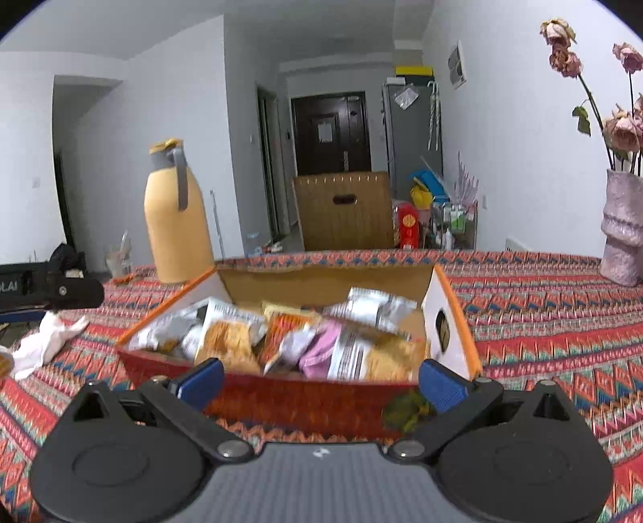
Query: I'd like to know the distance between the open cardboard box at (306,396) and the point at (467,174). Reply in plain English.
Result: The distance from the open cardboard box at (306,396) to the point at (467,174) is 2.19 m.
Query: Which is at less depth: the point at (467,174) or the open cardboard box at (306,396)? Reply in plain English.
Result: Comparing the point at (467,174) and the open cardboard box at (306,396), the smaller distance from the camera belongs to the open cardboard box at (306,396).
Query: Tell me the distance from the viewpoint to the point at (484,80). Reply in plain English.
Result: The z-distance from the camera to the point at (484,80) is 1.22 m.
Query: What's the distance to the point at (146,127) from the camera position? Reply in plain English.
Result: The point at (146,127) lies at roughly 2.38 m from the camera.
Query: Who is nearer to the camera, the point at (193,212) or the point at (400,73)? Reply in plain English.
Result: Of the point at (193,212) and the point at (400,73), the shallower in depth is the point at (193,212).
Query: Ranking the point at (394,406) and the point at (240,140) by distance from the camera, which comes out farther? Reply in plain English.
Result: Given the point at (394,406) and the point at (240,140), the farther one from the lens is the point at (240,140).
